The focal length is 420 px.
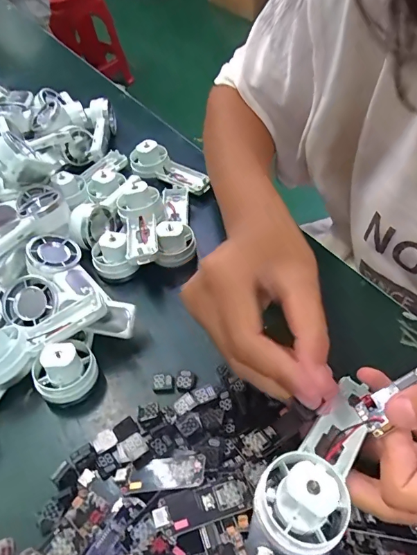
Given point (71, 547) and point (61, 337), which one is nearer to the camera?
point (71, 547)

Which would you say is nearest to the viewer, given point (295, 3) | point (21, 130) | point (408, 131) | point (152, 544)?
point (152, 544)

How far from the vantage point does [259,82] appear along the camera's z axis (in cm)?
35.4

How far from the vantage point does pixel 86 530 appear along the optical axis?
0.217 metres

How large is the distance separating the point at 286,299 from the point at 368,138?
0.518 ft

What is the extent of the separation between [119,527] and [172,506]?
0.029 metres

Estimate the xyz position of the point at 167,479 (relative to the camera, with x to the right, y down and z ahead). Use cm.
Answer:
(-2.2, 11.0, 22.6)

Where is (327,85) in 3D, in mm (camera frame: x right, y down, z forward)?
(86, -139, 299)

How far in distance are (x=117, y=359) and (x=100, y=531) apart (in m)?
0.107

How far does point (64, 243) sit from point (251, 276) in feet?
0.615

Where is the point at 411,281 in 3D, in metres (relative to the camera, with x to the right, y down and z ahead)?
(0.157, 0.003, 0.323)

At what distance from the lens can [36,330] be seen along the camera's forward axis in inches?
11.21

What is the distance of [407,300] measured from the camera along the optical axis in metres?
0.336

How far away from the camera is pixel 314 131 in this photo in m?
0.330

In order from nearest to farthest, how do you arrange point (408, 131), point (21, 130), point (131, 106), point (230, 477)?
point (230, 477) → point (408, 131) → point (21, 130) → point (131, 106)

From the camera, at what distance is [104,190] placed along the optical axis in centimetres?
38.7

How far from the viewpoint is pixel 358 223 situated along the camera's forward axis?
35.0 centimetres

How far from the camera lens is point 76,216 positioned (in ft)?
1.145

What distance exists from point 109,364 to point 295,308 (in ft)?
0.474

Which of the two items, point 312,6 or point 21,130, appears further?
point 21,130

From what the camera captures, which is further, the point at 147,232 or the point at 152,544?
the point at 147,232

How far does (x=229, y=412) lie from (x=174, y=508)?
63mm

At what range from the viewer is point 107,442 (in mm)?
254
